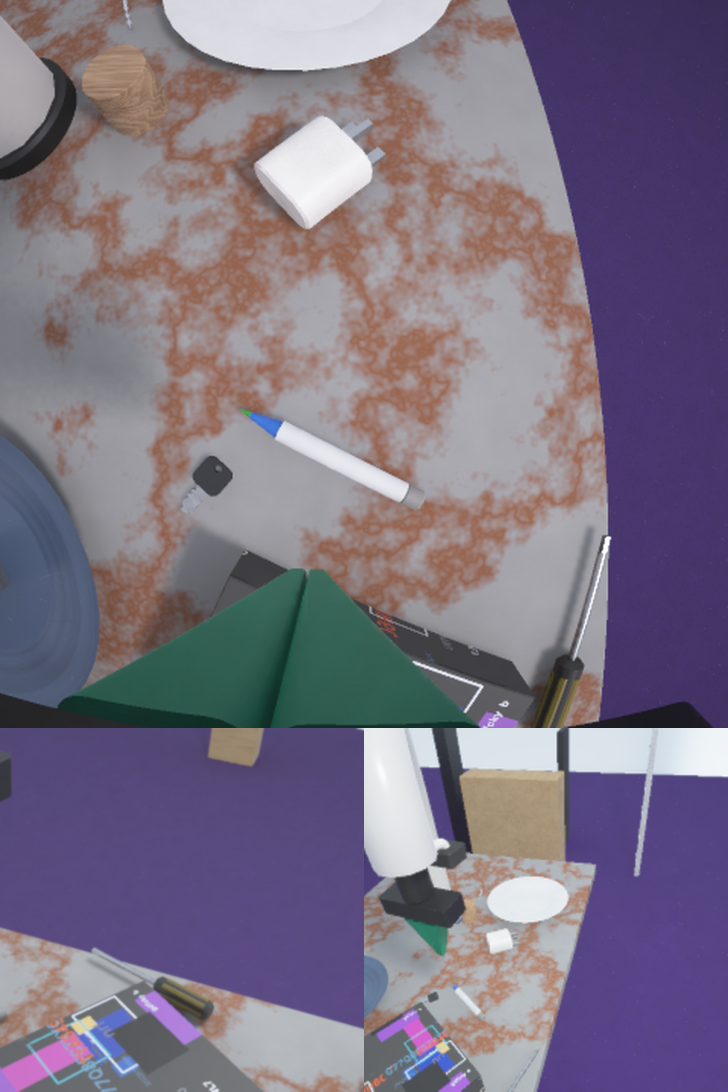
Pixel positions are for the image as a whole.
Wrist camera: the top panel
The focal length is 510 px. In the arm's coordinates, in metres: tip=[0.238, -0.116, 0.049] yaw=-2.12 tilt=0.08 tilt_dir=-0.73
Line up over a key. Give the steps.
Key: pixel (207, 482)
Going straight down, the gripper lands at: (323, 491)
Error right in the picture ≈ -0.062 m
Error up in the picture ≈ 0.004 m
Picture right, in the arm's axes = (cos(yaw), sin(yaw)) = (cos(-2.12), sin(-2.12)) = (-0.522, -0.853)
Picture up, in the arm's axes = (-sin(yaw), cos(yaw)) = (0.853, -0.522)
Move = error right · picture right + error up · picture up = -0.062 · (-0.522, -0.853) + 0.004 · (0.853, -0.522) = (0.036, 0.051) m
New position = tip + move = (0.238, -0.116) + (0.036, 0.051) = (0.274, -0.065) m
Distance to move = √(0.036² + 0.051²) = 0.062 m
Lined up before moving (within 0.02 m)? 0.062 ≥ 0.02, so no
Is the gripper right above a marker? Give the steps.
Marker: pixel (340, 461)
Going straight down, the gripper lands at: (323, 491)
Error right in the picture ≈ 0.010 m
Error up in the picture ≈ 0.018 m
Picture right, in the arm's axes = (cos(yaw), sin(yaw)) = (cos(-2.12), sin(-2.12)) = (-0.522, -0.853)
Picture up, in the arm's axes = (-sin(yaw), cos(yaw)) = (0.853, -0.522)
Move = error right · picture right + error up · picture up = 0.010 · (-0.522, -0.853) + 0.018 · (0.853, -0.522) = (0.010, -0.018) m
New position = tip + move = (0.238, -0.116) + (0.010, -0.018) = (0.248, -0.134) m
Distance to move = √(0.010² + (-0.018)²) = 0.021 m
Lined up (within 0.02 m)? 0.021 ≥ 0.02, so no
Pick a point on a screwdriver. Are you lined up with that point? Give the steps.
Screwdriver: pixel (569, 661)
Going straight down, the gripper lands at: (323, 491)
Error right in the picture ≈ 0.148 m
Error up in the picture ≈ -0.106 m
Picture right, in the arm's axes = (cos(yaw), sin(yaw)) = (cos(-2.12), sin(-2.12)) = (-0.522, -0.853)
Picture up, in the arm's axes = (-sin(yaw), cos(yaw)) = (0.853, -0.522)
Move = error right · picture right + error up · picture up = 0.148 · (-0.522, -0.853) + (-0.106) · (0.853, -0.522) = (-0.168, -0.071) m
New position = tip + move = (0.238, -0.116) + (-0.168, -0.071) = (0.070, -0.187) m
Distance to move = √((-0.168)² + (-0.071)²) = 0.182 m
Lined up (within 0.02 m)? 0.182 ≥ 0.02, so no
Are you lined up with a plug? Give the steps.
Plug: pixel (318, 169)
Going straight down, the gripper lands at: (323, 491)
Error right in the picture ≈ -0.004 m
Error up in the picture ≈ 0.163 m
Picture right, in the arm's axes = (cos(yaw), sin(yaw)) = (cos(-2.12), sin(-2.12)) = (-0.522, -0.853)
Picture up, in the arm's axes = (-sin(yaw), cos(yaw)) = (0.853, -0.522)
Move = error right · picture right + error up · picture up = -0.004 · (-0.522, -0.853) + 0.163 · (0.853, -0.522) = (0.141, -0.082) m
New position = tip + move = (0.238, -0.116) + (0.141, -0.082) = (0.379, -0.198) m
Distance to move = √(0.141² + (-0.082)²) = 0.163 m
Lined up (within 0.02 m)? 0.163 ≥ 0.02, so no
